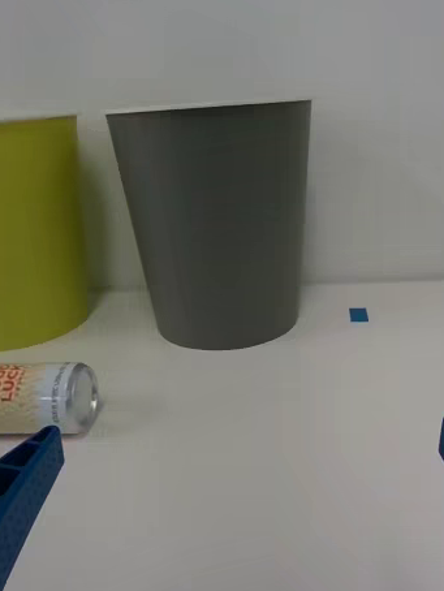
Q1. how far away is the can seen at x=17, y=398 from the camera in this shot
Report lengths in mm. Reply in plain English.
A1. Along the camera's viewing axis, the can seen at x=17, y=398 is 372mm out.

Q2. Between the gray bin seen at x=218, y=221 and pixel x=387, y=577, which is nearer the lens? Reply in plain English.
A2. Measured from the camera, the closer of pixel x=387, y=577 and the gray bin seen at x=218, y=221 is pixel x=387, y=577.

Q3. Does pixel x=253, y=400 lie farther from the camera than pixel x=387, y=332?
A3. No.

